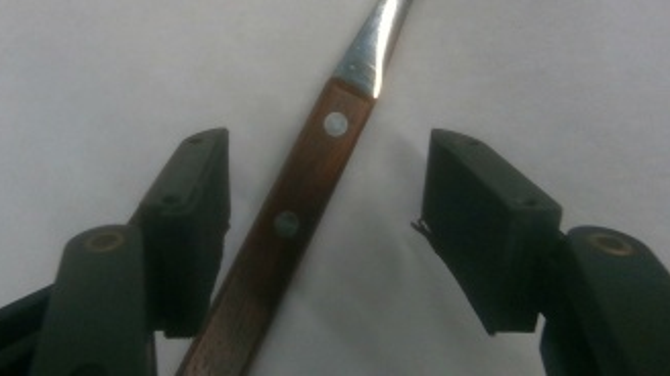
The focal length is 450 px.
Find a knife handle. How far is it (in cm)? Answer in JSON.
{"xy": [223, 350], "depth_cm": 11.0}
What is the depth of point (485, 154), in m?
0.084
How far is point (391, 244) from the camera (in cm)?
11.8
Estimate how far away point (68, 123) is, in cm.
12.3
